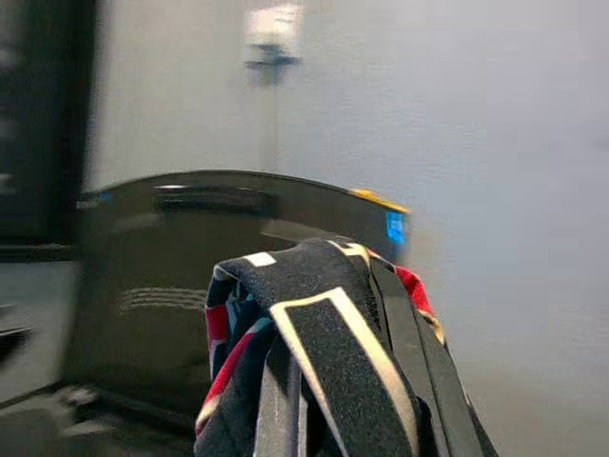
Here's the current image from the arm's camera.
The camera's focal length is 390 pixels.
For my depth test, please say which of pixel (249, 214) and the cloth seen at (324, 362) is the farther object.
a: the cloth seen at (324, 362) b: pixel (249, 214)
b
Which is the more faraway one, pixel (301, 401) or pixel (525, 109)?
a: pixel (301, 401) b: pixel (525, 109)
b
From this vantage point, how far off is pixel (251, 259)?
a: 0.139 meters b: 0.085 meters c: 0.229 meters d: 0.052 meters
b
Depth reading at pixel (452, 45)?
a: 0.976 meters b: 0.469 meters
b
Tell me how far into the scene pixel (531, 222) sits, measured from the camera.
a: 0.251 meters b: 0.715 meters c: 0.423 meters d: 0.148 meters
c
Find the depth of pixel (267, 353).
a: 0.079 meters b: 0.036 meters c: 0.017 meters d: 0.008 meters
a
